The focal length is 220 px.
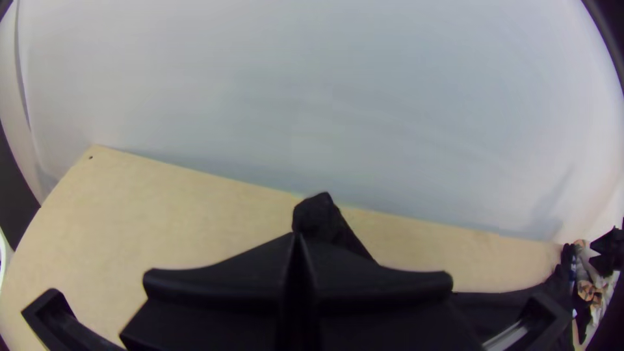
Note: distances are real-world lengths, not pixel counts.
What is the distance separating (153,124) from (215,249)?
165 millimetres

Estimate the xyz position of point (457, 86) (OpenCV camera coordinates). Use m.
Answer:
(0.160, -0.093, 0.166)

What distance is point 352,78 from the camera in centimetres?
18.0

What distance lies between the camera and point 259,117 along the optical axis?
21.1 centimetres

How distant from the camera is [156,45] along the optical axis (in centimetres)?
16.1

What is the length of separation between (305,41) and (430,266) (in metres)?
0.251

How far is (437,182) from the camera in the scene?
0.244 m

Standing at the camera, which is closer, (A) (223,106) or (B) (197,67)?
(B) (197,67)

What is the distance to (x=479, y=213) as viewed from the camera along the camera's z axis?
275 millimetres

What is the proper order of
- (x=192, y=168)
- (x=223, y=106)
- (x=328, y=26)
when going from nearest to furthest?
(x=328, y=26) < (x=223, y=106) < (x=192, y=168)

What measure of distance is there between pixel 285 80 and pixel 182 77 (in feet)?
0.337

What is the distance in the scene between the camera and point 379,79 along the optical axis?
0.581 feet

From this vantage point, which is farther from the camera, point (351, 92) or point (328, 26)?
point (351, 92)

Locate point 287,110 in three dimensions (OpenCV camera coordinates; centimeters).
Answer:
(-0.8, -6.5, 20.5)

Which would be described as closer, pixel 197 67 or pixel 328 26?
pixel 328 26

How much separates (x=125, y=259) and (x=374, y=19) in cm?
29.2

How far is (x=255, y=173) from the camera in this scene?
0.253 metres

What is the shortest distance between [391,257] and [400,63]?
184 millimetres

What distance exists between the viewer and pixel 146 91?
0.193 meters

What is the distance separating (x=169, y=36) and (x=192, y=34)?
27mm

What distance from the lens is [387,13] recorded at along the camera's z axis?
0.137 metres

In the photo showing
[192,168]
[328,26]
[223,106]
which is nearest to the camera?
[328,26]

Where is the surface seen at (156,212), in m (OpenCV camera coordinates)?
(-0.136, 0.032, 0.187)
